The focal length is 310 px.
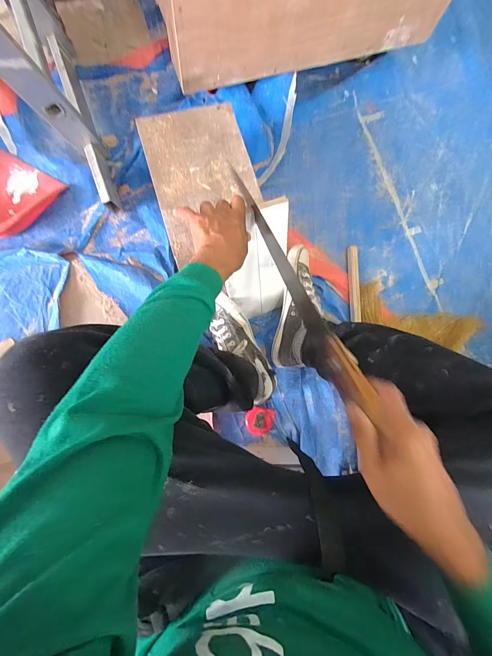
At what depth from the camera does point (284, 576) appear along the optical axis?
0.322 m

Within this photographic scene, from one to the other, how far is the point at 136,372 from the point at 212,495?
0.181 metres

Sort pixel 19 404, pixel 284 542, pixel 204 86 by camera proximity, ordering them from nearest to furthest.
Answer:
pixel 19 404 < pixel 284 542 < pixel 204 86

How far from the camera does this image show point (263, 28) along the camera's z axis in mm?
628

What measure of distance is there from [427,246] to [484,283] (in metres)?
0.189

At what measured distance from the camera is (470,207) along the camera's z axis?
2.956ft

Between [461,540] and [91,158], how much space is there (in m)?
0.917

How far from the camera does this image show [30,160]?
2.537 feet

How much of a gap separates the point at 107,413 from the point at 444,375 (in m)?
0.511

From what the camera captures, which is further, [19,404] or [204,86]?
[204,86]

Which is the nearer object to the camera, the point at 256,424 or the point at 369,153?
the point at 256,424

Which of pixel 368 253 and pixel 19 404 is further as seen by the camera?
pixel 368 253

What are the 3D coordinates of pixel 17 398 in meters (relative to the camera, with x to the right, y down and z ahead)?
(-0.216, 0.067, 0.297)

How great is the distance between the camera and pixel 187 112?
24.93 inches

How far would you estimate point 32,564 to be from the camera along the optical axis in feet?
0.536

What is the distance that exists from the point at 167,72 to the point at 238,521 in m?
1.059

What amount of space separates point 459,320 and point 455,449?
1.595 ft

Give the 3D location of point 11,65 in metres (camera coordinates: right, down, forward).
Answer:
(-0.397, -0.444, 0.531)

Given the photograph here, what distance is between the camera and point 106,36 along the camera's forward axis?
84.8 centimetres

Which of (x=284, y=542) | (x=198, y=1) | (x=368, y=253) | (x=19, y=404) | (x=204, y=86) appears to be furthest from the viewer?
(x=368, y=253)

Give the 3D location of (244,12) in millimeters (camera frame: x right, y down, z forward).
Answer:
(-3, -598, 594)

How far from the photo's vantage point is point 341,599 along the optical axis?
0.314 m

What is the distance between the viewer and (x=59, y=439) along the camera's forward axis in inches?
8.62
